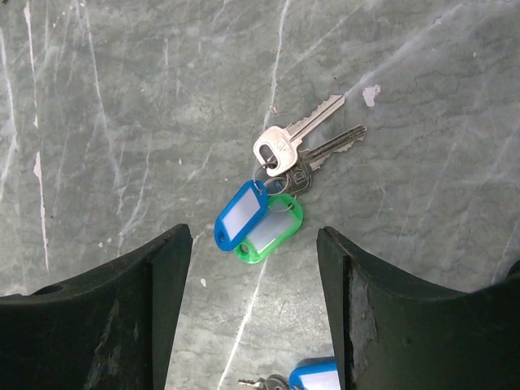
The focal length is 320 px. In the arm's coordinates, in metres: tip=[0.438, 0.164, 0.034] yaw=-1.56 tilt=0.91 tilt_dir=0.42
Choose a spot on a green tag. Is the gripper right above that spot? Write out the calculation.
Green tag: at (272, 230)
Spot straight below the gripper: (279, 221)
Gap right in the image ≈ -0.003 m
Gap up in the image ≈ -0.005 m
Image right, in the arm's axes = (cos(yaw), sin(yaw)) = (cos(-1.56), sin(-1.56)) = (0.011, -1.000)
Image up, in the arm's axes = (-sin(yaw), cos(yaw)) = (1.000, 0.011)
Move = gap right * image right + gap up * image up = -0.003 * (0.011, -1.000) + (-0.005) * (1.000, 0.011) = (-0.005, 0.003) m
New position = tip + move = (0.438, 0.164) + (-0.005, 0.003) = (0.433, 0.167) m
Length of the move = sqrt((-0.005)^2 + 0.003^2) = 0.006 m
Lined up (within 0.02 m)? 0.006 < 0.02, so yes
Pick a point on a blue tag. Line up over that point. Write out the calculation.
Blue tag: at (240, 215)
Spot straight below the gripper: (279, 221)
Gap right in the image ≈ -0.019 m
Gap up in the image ≈ 0.003 m
Image right, in the arm's axes = (cos(yaw), sin(yaw)) = (cos(-1.56), sin(-1.56)) = (0.011, -1.000)
Image up, in the arm's axes = (-sin(yaw), cos(yaw)) = (1.000, 0.011)
Move = gap right * image right + gap up * image up = -0.019 * (0.011, -1.000) + 0.003 * (1.000, 0.011) = (0.003, 0.019) m
New position = tip + move = (0.438, 0.164) + (0.003, 0.019) = (0.441, 0.183) m
Length of the move = sqrt(0.003^2 + 0.019^2) = 0.019 m
Lined up already (within 0.02 m)? 0.019 < 0.02, so yes
